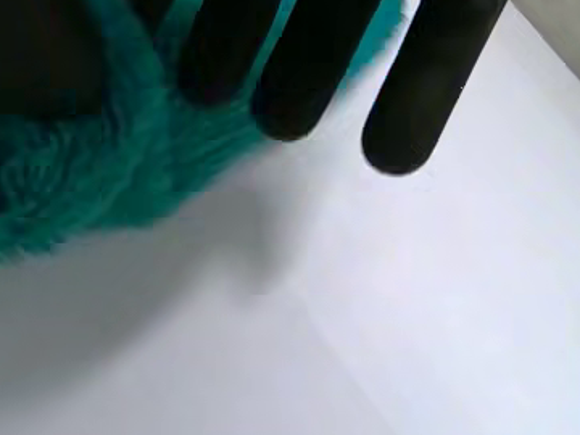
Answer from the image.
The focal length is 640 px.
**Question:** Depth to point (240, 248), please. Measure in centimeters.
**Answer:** 17.2 centimeters

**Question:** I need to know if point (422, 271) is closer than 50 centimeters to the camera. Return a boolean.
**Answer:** true

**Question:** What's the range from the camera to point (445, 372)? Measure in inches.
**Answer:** 8.1 inches

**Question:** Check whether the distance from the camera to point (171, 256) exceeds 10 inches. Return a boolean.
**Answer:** false

